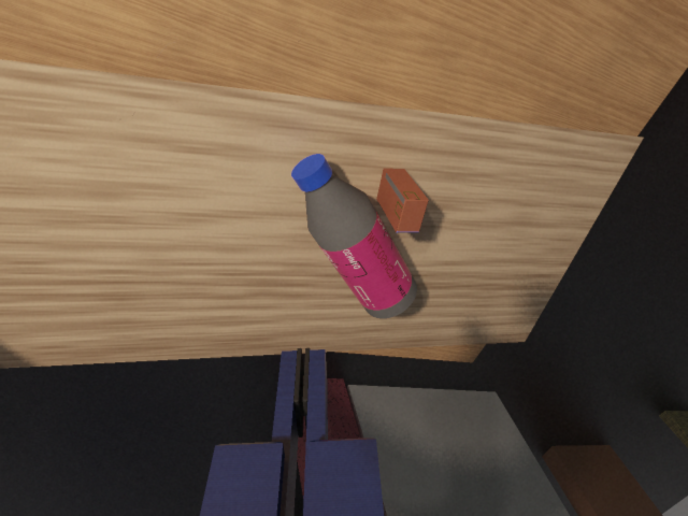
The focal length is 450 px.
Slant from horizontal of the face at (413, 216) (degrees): 0
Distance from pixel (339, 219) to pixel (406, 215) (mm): 56
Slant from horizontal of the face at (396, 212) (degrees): 89
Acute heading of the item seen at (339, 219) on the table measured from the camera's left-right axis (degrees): 63
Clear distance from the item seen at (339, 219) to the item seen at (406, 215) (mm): 6
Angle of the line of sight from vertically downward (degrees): 39
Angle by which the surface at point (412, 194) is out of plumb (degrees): 0
